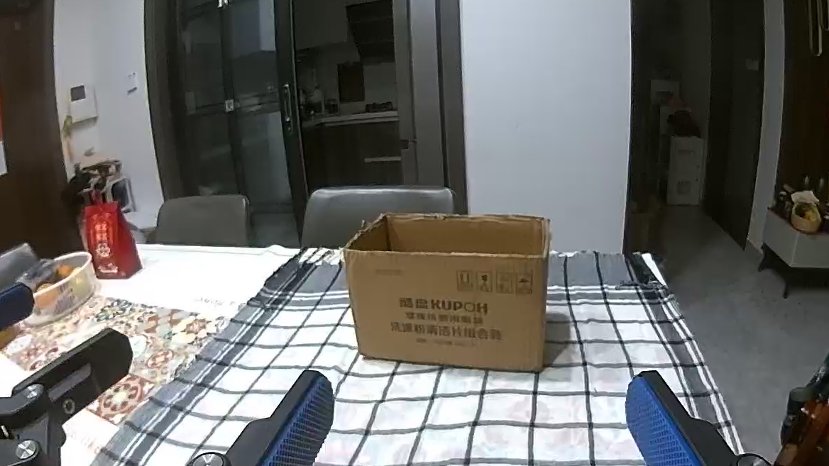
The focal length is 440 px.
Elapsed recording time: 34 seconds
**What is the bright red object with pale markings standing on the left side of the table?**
A red bag

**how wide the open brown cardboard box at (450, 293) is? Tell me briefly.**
Around 23.0cm, I'd say.

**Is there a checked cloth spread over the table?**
Yes, there is.

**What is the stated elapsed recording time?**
The stated elapsed recording time is 34 seconds.

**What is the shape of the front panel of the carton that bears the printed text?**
The front panel is roughly rectangular.

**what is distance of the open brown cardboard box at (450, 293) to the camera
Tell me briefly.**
The camera is 48.3cm from the open brown cardboard box at (450, 293).

